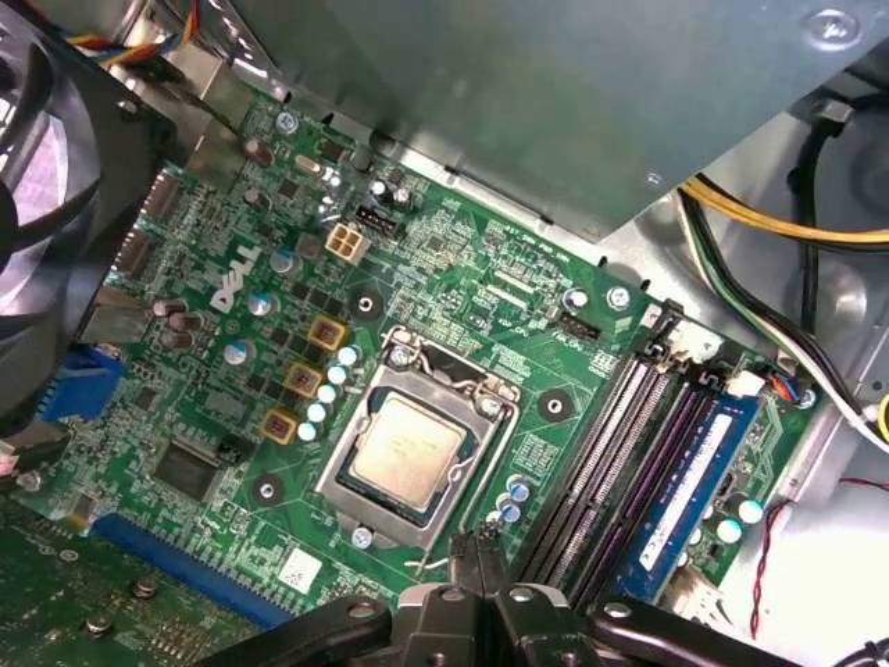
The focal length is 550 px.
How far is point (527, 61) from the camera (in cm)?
10.6
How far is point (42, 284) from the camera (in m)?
0.144
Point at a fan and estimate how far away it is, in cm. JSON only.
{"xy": [106, 139], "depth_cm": 13.0}
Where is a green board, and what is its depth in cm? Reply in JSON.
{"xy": [467, 278], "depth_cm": 19.4}
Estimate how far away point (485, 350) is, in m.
0.194
